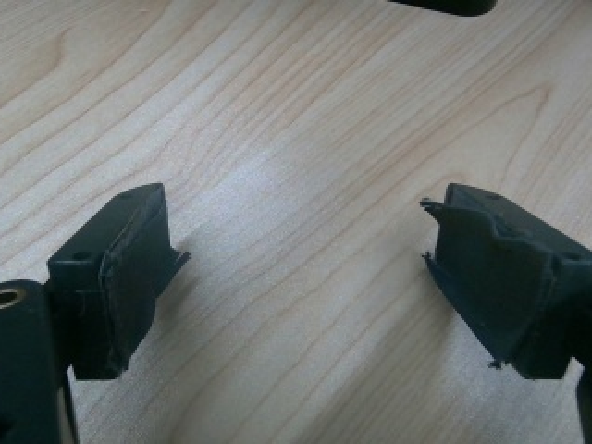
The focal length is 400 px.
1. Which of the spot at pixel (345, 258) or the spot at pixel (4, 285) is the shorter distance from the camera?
spot at pixel (4, 285)
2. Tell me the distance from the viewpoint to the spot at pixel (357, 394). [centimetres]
9.2
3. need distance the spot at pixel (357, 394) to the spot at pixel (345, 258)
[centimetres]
3.3
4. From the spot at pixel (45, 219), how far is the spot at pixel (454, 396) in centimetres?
11.4
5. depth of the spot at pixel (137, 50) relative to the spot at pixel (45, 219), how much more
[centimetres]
2.8
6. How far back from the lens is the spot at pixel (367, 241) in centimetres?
10.9
